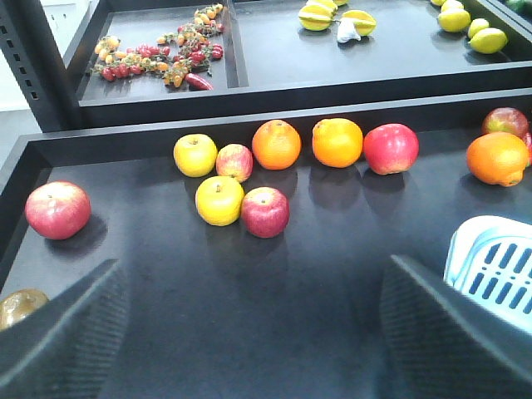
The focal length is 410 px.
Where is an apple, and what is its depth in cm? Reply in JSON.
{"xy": [58, 205], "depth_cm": 63.0}
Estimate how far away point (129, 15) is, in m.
1.352
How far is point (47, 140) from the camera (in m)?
0.771
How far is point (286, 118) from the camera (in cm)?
79.2
